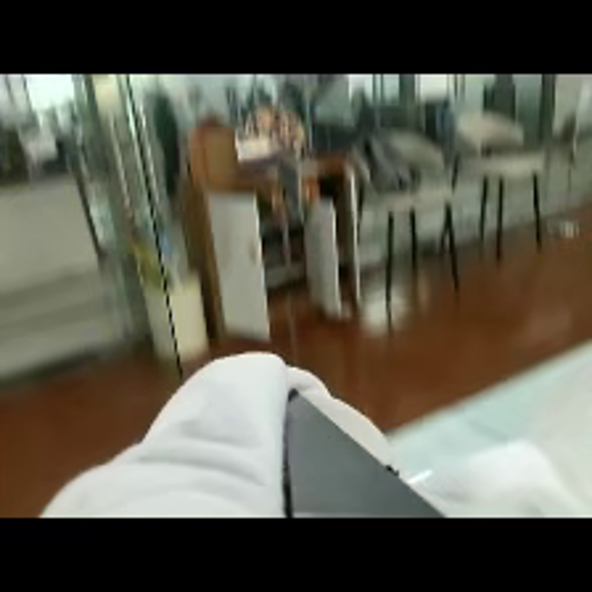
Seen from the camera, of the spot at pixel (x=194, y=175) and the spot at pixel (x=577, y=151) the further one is the spot at pixel (x=577, y=151).
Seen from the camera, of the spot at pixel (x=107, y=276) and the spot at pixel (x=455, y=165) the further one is the spot at pixel (x=455, y=165).
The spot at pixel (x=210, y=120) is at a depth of 2.61 metres.
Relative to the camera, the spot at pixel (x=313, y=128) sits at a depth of 2.92 metres.
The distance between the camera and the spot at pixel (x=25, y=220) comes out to 2.56 metres.
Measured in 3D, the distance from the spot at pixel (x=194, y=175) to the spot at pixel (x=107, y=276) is 0.59 metres.
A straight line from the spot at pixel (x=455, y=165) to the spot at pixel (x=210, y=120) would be 1.49 metres long.
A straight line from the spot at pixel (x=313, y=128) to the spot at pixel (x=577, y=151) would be 2.02 metres long.
